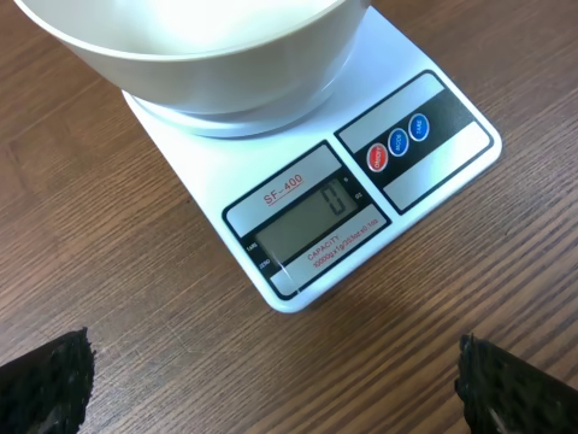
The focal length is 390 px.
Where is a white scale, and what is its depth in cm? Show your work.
Location: (311, 191)
Endpoints: (202, 209), (420, 51)
Span in pixels = sqrt((420 - 202)^2 + (209 - 51)^2) = 269 px
Real span ≈ 14.9 cm
Distance = focal length * real span / span in pixels = 390 * 14.9 / 269 = 21.6 cm
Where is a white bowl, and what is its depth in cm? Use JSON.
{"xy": [263, 59], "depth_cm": 13.7}
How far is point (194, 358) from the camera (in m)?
0.200
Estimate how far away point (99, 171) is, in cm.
23.7
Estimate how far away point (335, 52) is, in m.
0.170
